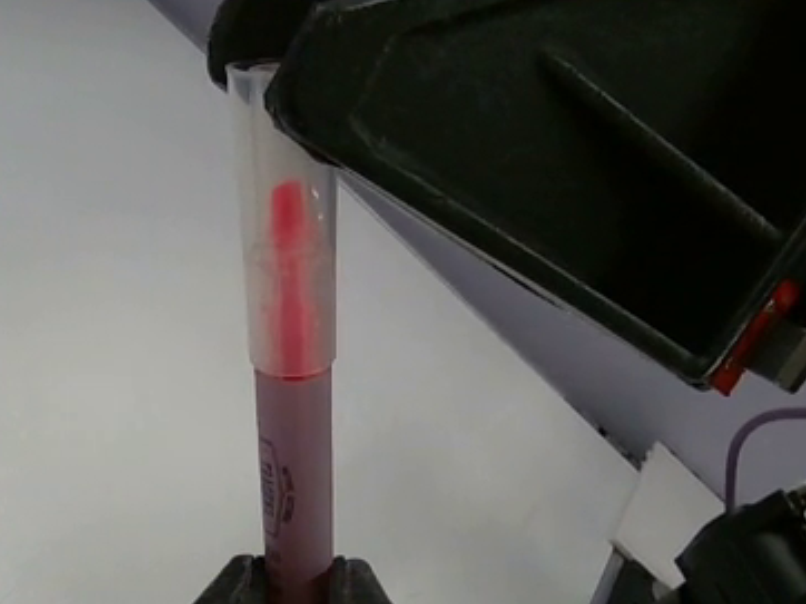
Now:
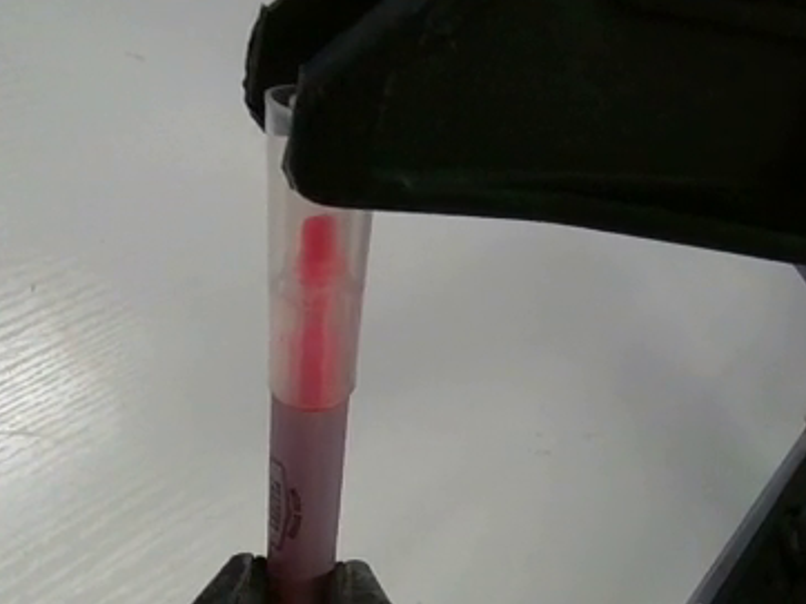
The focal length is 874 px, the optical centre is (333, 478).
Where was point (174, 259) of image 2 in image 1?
out of view
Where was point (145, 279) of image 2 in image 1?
out of view
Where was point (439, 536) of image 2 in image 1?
out of view
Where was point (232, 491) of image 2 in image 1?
out of view
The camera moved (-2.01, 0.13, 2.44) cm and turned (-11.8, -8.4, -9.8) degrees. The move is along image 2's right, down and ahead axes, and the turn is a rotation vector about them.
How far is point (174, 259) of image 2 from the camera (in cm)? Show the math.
Same point in image 1: out of view, so can't triangulate
Depth ≈ 34.0 cm
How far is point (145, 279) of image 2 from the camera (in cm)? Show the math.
Same point in image 1: out of view, so can't triangulate
Depth ≈ 32.9 cm
